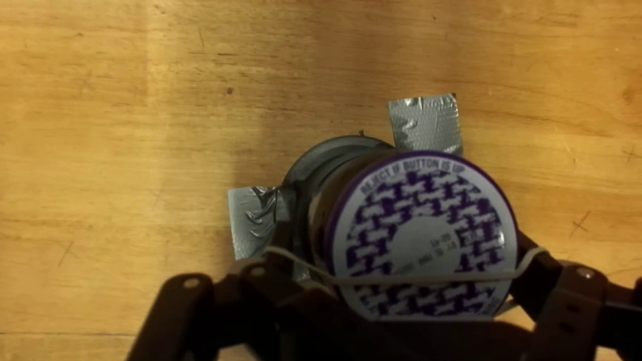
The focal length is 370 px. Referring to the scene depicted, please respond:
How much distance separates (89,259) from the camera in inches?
9.53

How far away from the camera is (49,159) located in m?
0.239

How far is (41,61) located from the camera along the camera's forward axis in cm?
23.8

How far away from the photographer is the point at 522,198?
268 mm

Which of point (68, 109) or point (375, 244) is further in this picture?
point (68, 109)

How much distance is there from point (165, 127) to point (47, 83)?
7.7cm

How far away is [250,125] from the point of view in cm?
25.0

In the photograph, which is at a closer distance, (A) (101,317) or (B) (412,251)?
(B) (412,251)

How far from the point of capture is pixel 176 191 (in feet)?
0.809

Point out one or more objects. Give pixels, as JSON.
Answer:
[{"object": "pale elastic band", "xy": [427, 278]}]

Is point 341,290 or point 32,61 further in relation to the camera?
point 32,61

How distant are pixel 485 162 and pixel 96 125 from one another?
0.865ft

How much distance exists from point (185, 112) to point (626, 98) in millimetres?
316

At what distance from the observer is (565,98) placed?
270 mm

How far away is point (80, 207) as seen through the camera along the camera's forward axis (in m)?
0.241

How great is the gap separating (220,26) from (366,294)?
20.6 centimetres

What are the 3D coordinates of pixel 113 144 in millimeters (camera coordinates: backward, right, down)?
(-243, -134, -23)

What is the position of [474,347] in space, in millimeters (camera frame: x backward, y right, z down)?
(-86, 36, 39)
